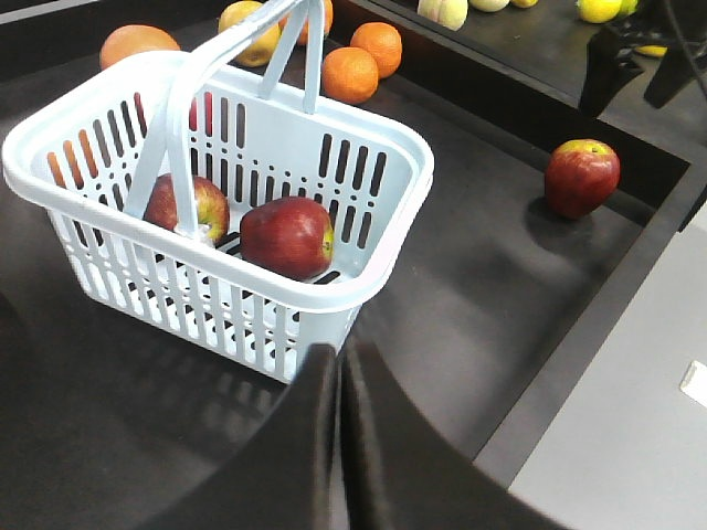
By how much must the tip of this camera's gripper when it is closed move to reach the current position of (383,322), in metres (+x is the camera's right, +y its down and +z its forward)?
(0.036, 0.041, 0.358)

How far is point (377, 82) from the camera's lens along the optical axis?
0.704 m

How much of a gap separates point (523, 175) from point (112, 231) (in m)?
0.493

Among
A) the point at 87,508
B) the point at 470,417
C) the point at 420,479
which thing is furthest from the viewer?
the point at 470,417

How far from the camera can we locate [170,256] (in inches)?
12.57

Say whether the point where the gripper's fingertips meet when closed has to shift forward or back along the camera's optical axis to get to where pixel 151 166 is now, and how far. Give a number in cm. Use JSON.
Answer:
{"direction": "forward", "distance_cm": 17.4}

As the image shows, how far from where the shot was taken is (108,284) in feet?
1.336

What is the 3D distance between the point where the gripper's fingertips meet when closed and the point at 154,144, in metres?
0.207

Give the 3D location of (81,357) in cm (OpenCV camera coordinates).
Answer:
(-19.8, 8.7, 41.4)

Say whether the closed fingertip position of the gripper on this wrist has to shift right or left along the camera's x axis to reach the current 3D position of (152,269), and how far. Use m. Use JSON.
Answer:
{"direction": "left", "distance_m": 0.128}

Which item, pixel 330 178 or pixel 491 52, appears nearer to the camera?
pixel 330 178

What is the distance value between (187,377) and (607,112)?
1.859ft

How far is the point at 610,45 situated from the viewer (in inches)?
18.15

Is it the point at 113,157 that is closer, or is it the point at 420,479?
the point at 420,479

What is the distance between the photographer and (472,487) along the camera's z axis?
0.067 meters

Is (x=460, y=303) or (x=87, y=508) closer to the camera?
(x=87, y=508)

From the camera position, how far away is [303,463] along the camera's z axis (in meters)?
0.072

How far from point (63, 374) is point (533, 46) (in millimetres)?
865

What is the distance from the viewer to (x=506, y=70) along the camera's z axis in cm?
70.9

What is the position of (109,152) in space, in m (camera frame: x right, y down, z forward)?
(-0.189, -0.073, 0.444)

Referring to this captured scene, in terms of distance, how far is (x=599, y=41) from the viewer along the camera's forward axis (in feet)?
1.530

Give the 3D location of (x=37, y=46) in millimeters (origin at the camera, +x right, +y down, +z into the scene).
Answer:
(-370, -237, 663)

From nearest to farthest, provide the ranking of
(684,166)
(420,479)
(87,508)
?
1. (420,479)
2. (87,508)
3. (684,166)

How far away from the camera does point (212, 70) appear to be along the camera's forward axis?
0.943 ft

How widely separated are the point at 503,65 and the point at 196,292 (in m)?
0.539

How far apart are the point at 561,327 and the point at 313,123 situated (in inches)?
11.55

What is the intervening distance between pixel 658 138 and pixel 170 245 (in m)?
0.578
